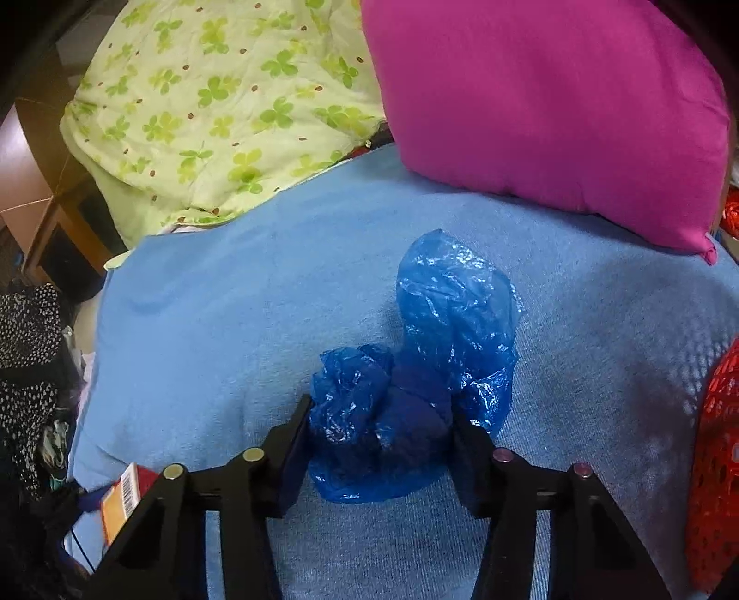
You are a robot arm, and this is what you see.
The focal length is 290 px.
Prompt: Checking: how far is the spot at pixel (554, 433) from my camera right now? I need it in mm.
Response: 108 millimeters from the camera.

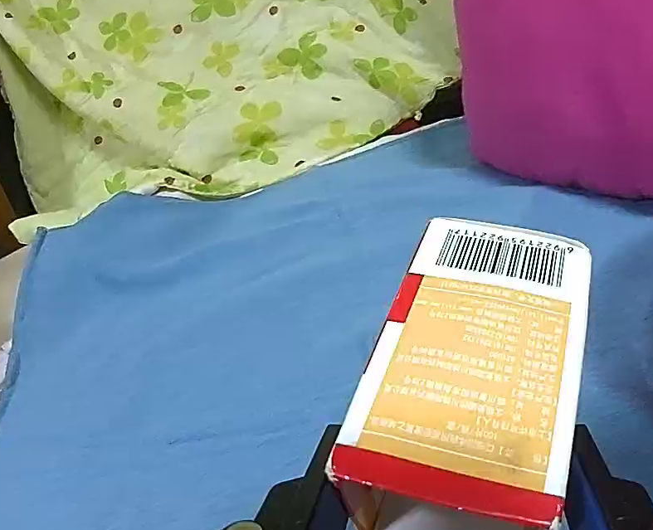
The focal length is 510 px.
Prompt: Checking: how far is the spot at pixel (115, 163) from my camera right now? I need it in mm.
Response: 1003 millimeters from the camera.

